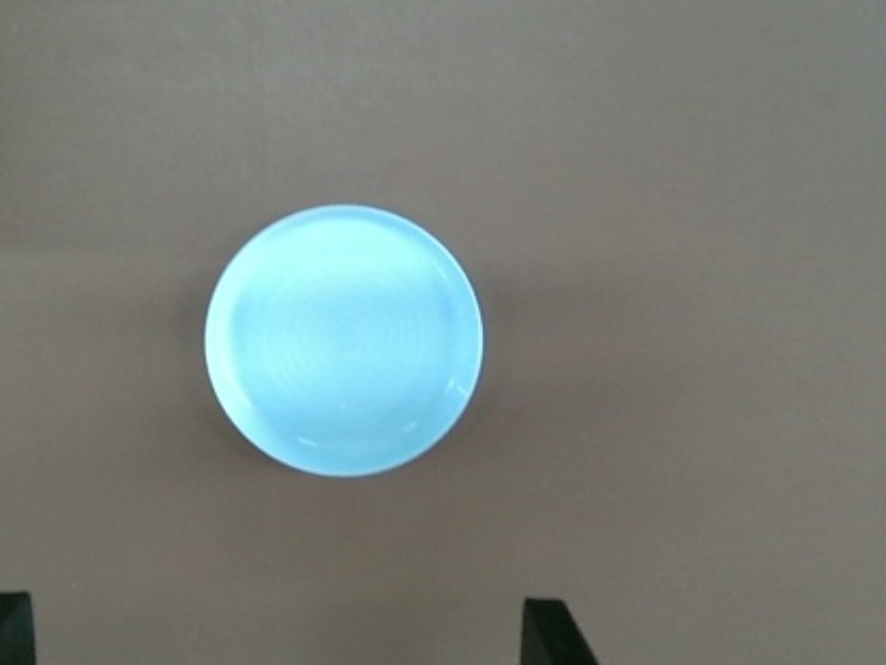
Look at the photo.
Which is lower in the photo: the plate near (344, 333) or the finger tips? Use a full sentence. The finger tips are lower in the photo.
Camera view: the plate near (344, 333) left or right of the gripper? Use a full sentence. In this image, the plate sits on the gripper's right.
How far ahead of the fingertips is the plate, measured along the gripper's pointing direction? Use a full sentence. The forward distance from the fingertips along the gripper's pointing direction to the plate is 40.7cm.
